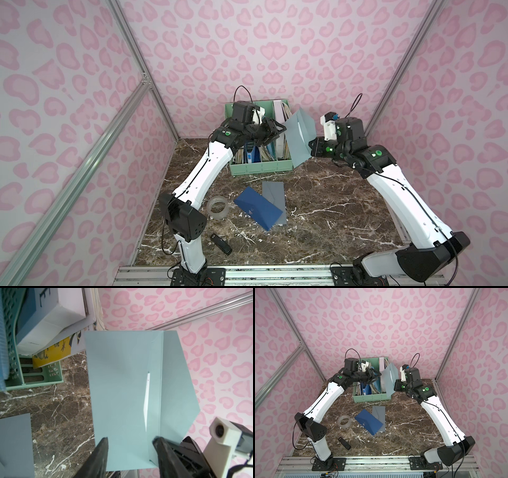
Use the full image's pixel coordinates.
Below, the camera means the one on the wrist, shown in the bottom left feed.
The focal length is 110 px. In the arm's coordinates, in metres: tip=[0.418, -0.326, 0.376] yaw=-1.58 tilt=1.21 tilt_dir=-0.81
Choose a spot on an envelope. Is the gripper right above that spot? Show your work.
Envelope: pixel (125, 395)
Where the gripper would land: (4, 422)
Gap right in the picture ≈ 0.040 m
Gap up in the picture ≈ 0.047 m
Picture right, in the arm's axes = (cos(yaw), sin(yaw)) = (cos(-1.58), sin(-1.58)) = (-0.009, -1.000)
Picture up, in the arm's axes = (-sin(yaw), cos(yaw)) = (1.000, -0.009)
Move = gap right * picture right + gap up * picture up = 0.040 * (-0.009, -1.000) + 0.047 * (1.000, -0.009) = (0.047, -0.040) m
New position = tip + move = (0.418, -0.326) + (0.047, -0.040) = (0.465, -0.366) m
Distance to move = sqrt(0.047^2 + (-0.040)^2) = 0.062 m
Lined up (within 0.02 m)? 0.062 >= 0.02, so no
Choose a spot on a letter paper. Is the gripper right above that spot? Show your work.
Letter paper: pixel (147, 401)
Where the gripper would land: (4, 422)
Gap right in the picture ≈ 0.060 m
Gap up in the picture ≈ 0.039 m
Picture right, in the arm's axes = (cos(yaw), sin(yaw)) = (cos(-1.58), sin(-1.58)) = (-0.009, -1.000)
Picture up, in the arm's axes = (-sin(yaw), cos(yaw)) = (1.000, -0.009)
Move = gap right * picture right + gap up * picture up = 0.060 * (-0.009, -1.000) + 0.039 * (1.000, -0.009) = (0.038, -0.060) m
New position = tip + move = (0.418, -0.326) + (0.038, -0.060) = (0.456, -0.386) m
Distance to move = sqrt(0.038^2 + (-0.060)^2) = 0.071 m
Lined up (within 0.02 m)? 0.071 >= 0.02, so no
